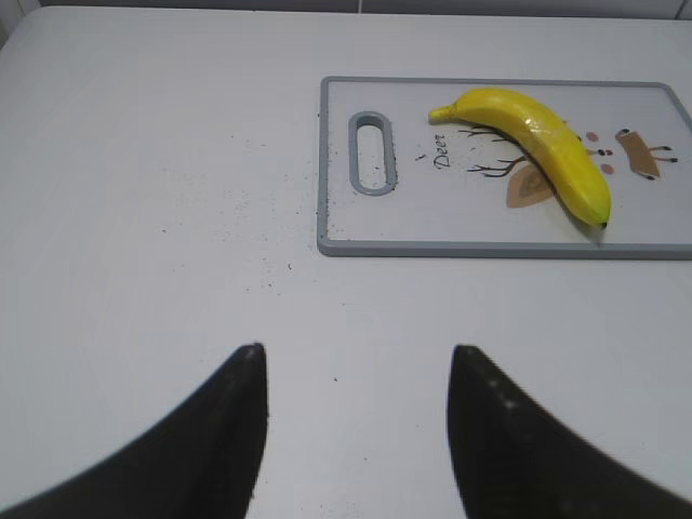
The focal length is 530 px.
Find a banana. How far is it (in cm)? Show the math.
Position in the image: (539, 130)
Edges: (461, 96), (610, 194)
Span in pixels = sqrt((610 - 461)^2 + (194 - 96)^2) = 178 px
True span ≈ 16.2 cm
Distance = focal length * true span / span in pixels = 530 * 16.2 / 178 = 48.2 cm
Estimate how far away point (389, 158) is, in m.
0.477
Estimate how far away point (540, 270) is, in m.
0.405
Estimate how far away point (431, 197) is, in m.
0.447
